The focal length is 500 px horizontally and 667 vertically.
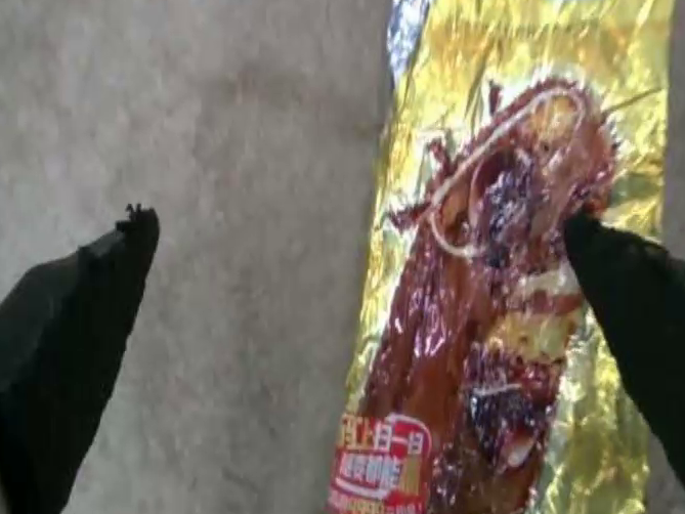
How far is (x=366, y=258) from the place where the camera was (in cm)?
14.5

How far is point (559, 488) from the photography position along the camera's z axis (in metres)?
0.12

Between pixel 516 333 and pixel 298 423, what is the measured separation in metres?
0.06

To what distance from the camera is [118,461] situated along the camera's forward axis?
0.15 meters

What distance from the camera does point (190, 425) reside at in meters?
0.15

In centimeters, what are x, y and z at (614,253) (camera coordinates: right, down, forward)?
(5.6, -0.1, 10.5)

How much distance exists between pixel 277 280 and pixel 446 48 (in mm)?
71

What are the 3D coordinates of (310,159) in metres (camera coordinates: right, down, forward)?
(-0.010, -0.023, 0.156)

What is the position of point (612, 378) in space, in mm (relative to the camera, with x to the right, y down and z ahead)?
(63, 21, 119)

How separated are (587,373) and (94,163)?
6.33 inches

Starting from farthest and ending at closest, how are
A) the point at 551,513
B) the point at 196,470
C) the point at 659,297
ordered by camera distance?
the point at 196,470 → the point at 551,513 → the point at 659,297

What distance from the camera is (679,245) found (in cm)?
13.2

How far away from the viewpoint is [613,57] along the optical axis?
12.5 centimetres

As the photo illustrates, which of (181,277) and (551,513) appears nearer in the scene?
(551,513)

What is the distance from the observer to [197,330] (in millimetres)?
154

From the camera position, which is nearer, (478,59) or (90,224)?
(478,59)

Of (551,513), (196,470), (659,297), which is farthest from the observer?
(196,470)

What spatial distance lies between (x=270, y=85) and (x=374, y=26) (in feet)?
0.12

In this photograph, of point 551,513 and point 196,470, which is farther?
point 196,470

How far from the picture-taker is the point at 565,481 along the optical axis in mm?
118

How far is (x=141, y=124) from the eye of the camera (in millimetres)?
170

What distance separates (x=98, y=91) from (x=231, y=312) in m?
0.08

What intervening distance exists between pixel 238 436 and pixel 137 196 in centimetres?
7.1
